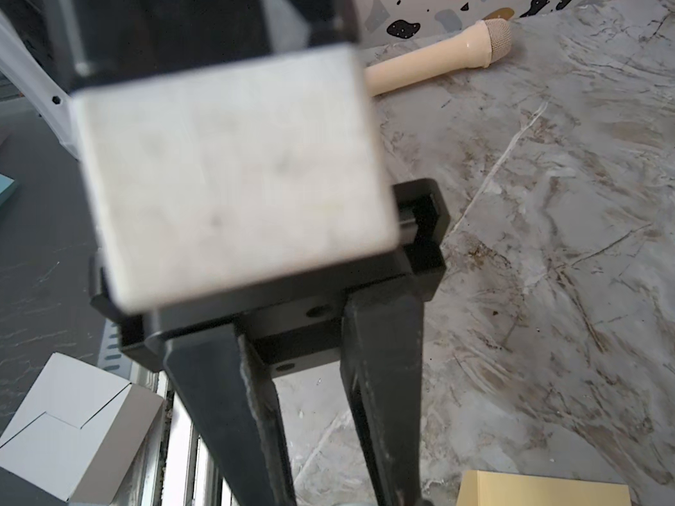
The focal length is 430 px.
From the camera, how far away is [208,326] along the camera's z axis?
10.8 centimetres

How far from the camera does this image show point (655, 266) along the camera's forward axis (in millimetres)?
389

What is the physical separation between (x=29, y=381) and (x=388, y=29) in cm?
62.6

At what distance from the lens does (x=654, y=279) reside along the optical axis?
15.09 inches

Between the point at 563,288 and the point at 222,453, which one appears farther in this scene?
the point at 563,288

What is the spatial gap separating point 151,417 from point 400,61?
0.460 metres

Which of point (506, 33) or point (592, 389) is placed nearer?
point (592, 389)

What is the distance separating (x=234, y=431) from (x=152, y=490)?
1.108 ft

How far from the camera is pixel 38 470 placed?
1.127 feet

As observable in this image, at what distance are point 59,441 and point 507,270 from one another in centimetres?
41.5

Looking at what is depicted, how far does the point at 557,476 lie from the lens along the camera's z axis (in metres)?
0.322

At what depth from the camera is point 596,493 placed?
12.23 inches

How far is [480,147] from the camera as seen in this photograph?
1.617ft

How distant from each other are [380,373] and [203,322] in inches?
1.80

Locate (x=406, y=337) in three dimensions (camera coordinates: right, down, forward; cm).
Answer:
(1.8, 2.1, 11.0)

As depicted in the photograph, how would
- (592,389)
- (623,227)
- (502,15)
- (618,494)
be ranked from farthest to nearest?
(502,15), (623,227), (592,389), (618,494)

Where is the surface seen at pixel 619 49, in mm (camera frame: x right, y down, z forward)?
(346, -232, 530)

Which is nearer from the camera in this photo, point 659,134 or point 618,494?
point 618,494

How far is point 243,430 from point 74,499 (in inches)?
12.78

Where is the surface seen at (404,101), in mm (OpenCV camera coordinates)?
(85, -177, 550)

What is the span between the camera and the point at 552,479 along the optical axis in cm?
32.1

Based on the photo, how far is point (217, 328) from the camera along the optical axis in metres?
0.105

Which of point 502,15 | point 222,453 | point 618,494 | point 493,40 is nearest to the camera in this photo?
point 222,453
